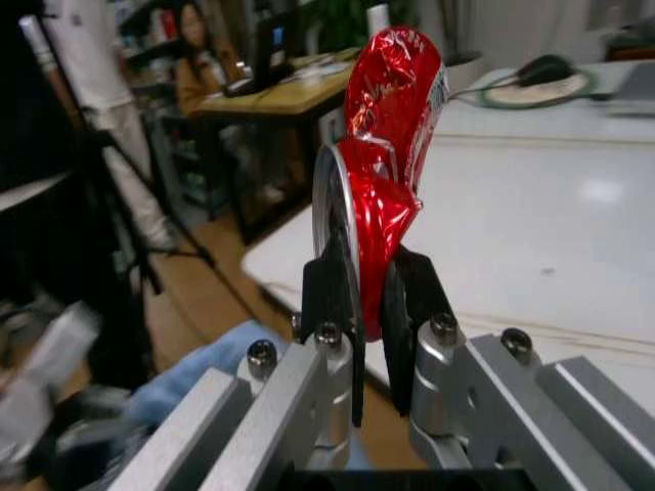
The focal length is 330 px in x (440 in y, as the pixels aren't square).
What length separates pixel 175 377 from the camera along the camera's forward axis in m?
0.275

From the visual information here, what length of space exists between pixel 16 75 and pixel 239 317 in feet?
4.082

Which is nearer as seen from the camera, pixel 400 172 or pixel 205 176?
pixel 400 172

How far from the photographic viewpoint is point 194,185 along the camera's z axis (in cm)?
286.0

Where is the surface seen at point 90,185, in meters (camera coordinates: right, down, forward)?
(-0.593, -0.118, 0.834)

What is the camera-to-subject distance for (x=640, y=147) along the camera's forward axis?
0.437 meters

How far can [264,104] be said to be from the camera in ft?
4.714

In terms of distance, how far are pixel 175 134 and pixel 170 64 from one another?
0.429 meters

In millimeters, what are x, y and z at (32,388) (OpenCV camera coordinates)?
(-237, 85, 267)

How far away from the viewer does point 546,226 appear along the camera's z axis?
375 millimetres

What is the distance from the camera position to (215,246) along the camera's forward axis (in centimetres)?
233.5

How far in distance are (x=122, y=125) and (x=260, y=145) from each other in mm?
1014

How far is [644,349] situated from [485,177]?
0.887ft

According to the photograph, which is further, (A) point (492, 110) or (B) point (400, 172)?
(A) point (492, 110)

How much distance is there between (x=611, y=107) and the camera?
1.688ft

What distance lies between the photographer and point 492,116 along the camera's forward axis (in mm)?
638

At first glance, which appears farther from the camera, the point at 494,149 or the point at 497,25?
the point at 497,25

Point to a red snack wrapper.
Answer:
(389,173)
